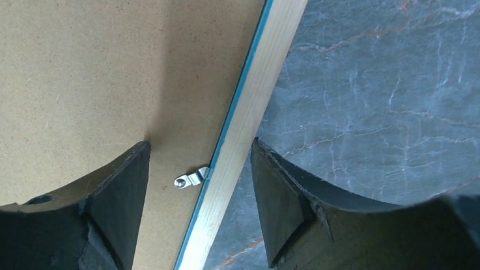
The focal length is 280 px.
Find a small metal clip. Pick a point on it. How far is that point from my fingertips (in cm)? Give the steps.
Where the fingertips would meet: at (199, 146), depth ≈ 15.0 cm
Small metal clip: at (191, 179), depth ≈ 16.4 cm
Ahead = object depth - fingertip depth = 16.4 - 15.0 = 1.4 cm
Right of the fingertips ≈ -0.5 cm
Down from the fingertips ≈ 2.1 cm
Distance = sqrt(ahead^2 + right^2 + down^2) = sqrt(1.4^2 + (-0.5)^2 + 2.1^2) = 2.6 cm
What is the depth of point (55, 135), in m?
0.15
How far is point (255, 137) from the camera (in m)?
0.15
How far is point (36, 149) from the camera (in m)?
0.15
